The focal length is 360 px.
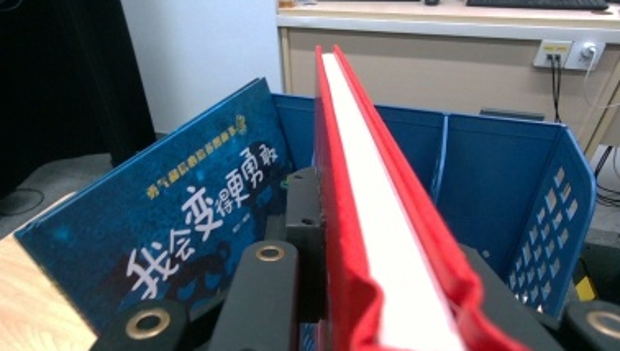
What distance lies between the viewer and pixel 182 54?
1.61 metres

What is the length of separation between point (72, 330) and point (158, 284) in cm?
31.7

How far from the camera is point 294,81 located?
5.065 feet

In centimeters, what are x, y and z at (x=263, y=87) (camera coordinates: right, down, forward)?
(-4.1, -7.7, 31.1)

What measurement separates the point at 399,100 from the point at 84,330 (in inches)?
50.54

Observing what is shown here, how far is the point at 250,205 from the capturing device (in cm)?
29.7

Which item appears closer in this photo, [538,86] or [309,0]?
[538,86]

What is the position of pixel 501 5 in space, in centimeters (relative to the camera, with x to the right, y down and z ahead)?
(69.5, -61.8, 128.7)

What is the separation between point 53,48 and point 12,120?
35.3 cm

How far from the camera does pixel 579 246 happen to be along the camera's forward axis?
205 mm

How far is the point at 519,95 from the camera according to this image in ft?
4.17

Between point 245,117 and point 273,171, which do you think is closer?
point 245,117

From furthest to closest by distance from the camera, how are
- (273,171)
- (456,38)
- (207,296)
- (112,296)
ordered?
(456,38)
(273,171)
(207,296)
(112,296)

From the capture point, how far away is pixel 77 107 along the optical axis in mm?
1539

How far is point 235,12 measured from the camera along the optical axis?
4.638 ft

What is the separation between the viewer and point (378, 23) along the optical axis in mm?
1273

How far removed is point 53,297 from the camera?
47.3cm

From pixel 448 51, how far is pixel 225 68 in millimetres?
929

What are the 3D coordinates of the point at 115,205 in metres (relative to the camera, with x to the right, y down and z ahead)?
(-0.106, 0.017, 0.194)

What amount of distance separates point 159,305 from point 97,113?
172.2 centimetres

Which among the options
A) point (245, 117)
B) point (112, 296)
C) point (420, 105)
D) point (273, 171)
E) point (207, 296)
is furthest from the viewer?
point (420, 105)

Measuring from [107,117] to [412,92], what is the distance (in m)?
1.27

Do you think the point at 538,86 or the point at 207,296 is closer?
the point at 207,296
